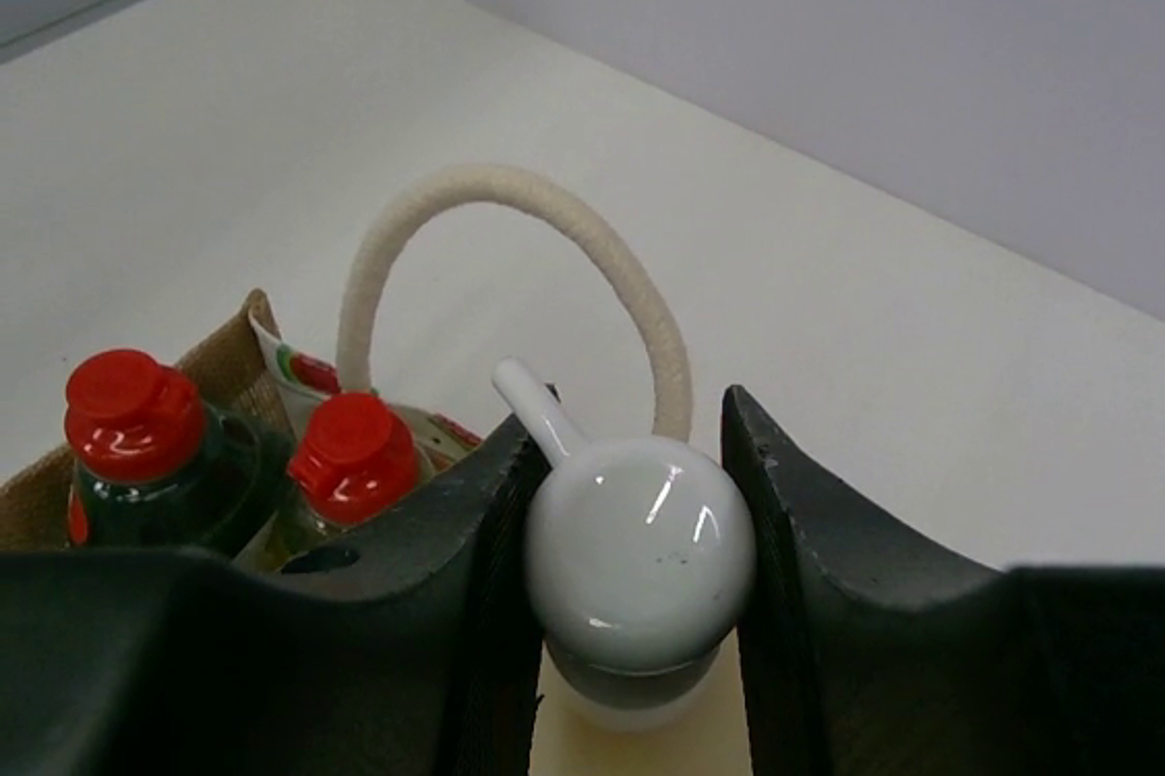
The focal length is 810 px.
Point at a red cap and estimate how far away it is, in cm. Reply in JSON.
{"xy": [135, 419], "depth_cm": 19.8}
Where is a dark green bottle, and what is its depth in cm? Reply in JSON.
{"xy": [172, 470], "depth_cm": 21.0}
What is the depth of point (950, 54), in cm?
51.0
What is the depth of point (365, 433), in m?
0.200
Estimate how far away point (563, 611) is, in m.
0.096
